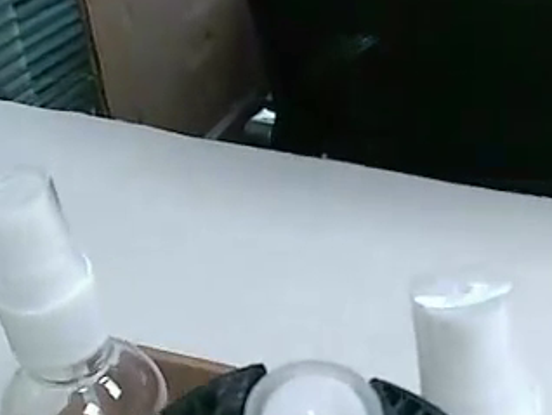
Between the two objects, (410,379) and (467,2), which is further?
(467,2)

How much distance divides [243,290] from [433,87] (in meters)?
0.221

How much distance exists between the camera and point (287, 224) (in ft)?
1.357

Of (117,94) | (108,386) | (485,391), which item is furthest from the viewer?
(117,94)

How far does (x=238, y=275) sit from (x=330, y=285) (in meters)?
0.045

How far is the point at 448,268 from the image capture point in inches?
14.93

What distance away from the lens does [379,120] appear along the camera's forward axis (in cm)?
54.7

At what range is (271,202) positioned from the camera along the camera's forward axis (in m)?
0.431

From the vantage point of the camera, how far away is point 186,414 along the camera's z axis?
4.76 inches

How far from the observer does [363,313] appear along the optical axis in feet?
1.166

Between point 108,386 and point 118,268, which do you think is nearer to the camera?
point 108,386

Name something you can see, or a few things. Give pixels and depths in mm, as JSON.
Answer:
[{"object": "capped bottle", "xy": [44, 301], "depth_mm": 170}]

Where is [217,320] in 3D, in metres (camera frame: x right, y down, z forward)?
(-0.026, 0.051, 0.354)

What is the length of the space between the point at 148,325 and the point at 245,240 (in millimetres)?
74

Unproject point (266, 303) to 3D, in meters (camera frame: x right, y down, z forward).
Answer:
(-0.005, 0.045, 0.364)

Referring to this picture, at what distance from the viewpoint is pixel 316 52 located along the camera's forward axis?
543 mm

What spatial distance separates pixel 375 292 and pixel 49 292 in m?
0.220

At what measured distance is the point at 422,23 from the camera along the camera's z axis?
49.2 centimetres
